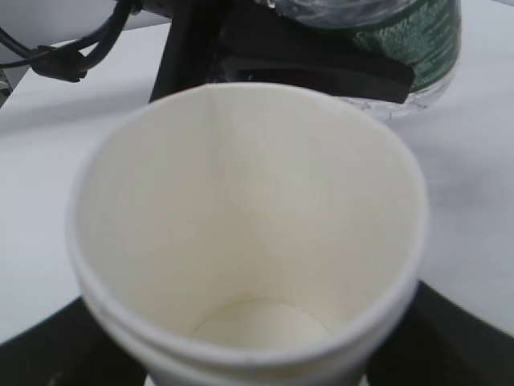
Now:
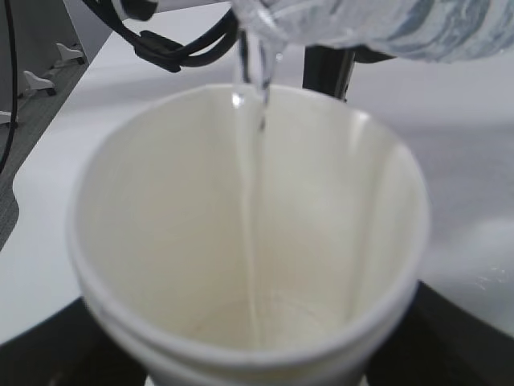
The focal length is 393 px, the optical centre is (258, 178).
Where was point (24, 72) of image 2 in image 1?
out of view
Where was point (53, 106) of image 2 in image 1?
out of view
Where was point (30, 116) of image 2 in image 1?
out of view
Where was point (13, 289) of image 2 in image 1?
out of view
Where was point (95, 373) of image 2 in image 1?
on the gripper
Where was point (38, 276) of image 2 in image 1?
out of view
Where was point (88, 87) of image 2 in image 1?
[9, 115]
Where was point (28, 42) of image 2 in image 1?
out of view
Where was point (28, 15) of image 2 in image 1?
out of view
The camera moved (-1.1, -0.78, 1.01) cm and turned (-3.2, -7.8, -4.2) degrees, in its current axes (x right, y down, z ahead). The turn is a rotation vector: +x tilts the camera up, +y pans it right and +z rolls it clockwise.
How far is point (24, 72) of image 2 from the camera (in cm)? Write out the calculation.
In image 1: out of view, so can't triangulate
Depth by eye: about 211.0 cm
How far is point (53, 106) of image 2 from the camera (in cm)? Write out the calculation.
In image 1: out of view, so can't triangulate
Depth by eye: about 202.4 cm
